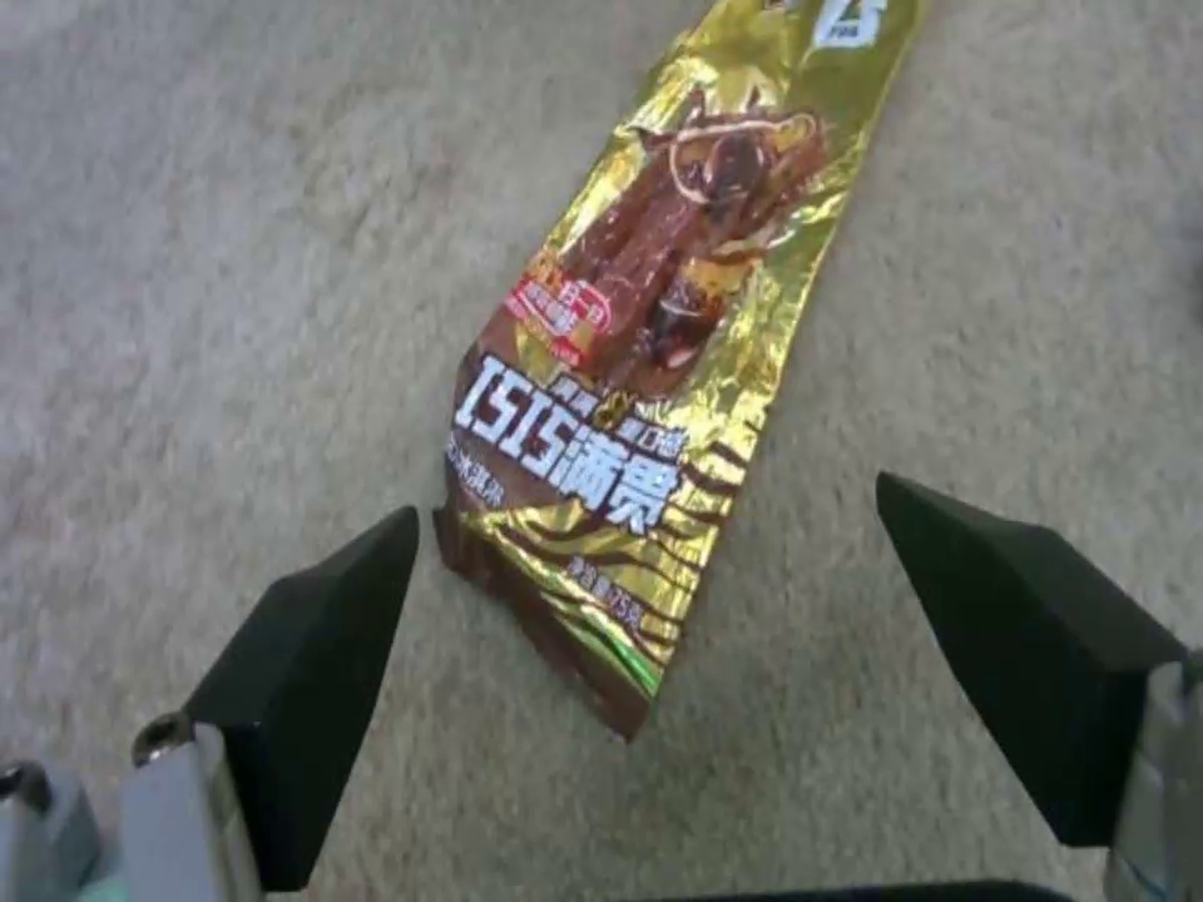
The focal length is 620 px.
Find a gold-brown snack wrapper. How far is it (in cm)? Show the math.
Location: (640, 377)
Edge pixels: (522, 274), (782, 372)
Apparent span = √((782 − 522)² + (372 − 274)²) = 278 px
Physical span ≈ 7.3 cm
Depth = focal length × physical span ÷ apparent span = 620 × 7.3 ÷ 278 = 16.3 cm
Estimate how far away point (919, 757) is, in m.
0.148
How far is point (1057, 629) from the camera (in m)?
0.084
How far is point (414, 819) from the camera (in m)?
0.146
